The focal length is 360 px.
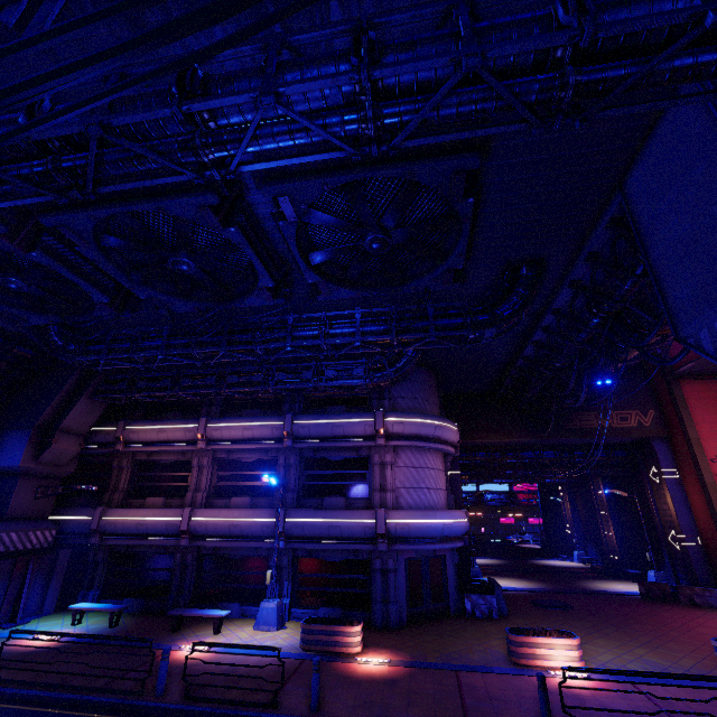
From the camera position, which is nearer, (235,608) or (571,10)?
(571,10)

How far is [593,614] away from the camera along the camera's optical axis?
1764cm

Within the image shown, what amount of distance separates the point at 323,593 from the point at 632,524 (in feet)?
85.0

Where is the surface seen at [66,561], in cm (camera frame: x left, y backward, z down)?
(1468, -1803, 1023)

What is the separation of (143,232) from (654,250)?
1294 cm

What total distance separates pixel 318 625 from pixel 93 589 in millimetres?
13152

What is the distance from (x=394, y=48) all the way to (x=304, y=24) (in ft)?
9.94

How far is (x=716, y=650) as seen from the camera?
1151cm

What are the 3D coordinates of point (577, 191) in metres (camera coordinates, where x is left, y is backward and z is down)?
(-5.97, -9.77, -4.56)

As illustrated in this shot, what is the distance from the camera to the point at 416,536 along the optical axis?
644 inches

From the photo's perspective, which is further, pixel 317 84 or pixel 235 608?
pixel 235 608

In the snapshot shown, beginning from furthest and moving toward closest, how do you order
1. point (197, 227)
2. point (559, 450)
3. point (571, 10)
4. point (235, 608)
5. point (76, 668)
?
1. point (559, 450)
2. point (235, 608)
3. point (76, 668)
4. point (197, 227)
5. point (571, 10)

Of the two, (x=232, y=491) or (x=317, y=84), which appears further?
(x=232, y=491)

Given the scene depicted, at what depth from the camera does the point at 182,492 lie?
64.8 ft

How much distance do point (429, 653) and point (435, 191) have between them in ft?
49.6

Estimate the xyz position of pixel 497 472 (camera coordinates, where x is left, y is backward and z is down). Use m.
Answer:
(-11.33, -29.12, 9.24)

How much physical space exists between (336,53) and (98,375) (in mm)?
19979

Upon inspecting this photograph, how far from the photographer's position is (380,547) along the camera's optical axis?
16.0m

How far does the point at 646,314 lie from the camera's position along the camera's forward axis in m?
12.1

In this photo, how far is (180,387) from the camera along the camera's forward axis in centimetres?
1834

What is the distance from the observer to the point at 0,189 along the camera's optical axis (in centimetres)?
594

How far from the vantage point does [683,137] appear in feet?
23.9

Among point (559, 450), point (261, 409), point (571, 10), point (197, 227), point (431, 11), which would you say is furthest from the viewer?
point (559, 450)
